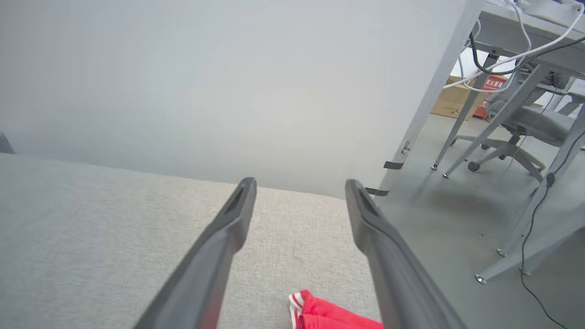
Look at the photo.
1. distance from camera to the floor @ <448, 237>? I need it in inches.
Approximately 40.1 in.
2. distance from camera to point <405, 269>? I need it in inches.
Approximately 2.5 in.
3. distance from camera to point <245, 306>? I need it in inches.
Approximately 9.8 in.
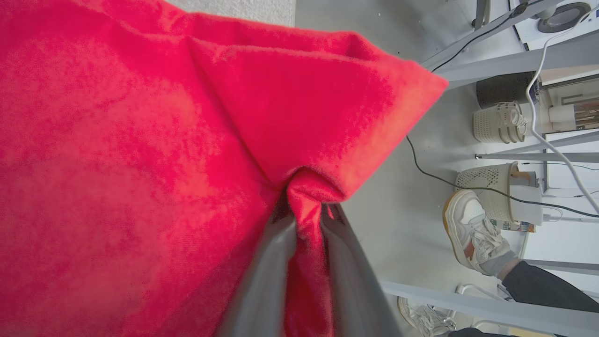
4. distance from camera to point <493, 139>? I need it in inches.
Approximately 58.8 in.
5. distance from camera to point <504, 112>? I need it in inches.
Approximately 53.0 in.
6. distance from camera to point <457, 166>? I need it in inches.
Approximately 53.4 in.
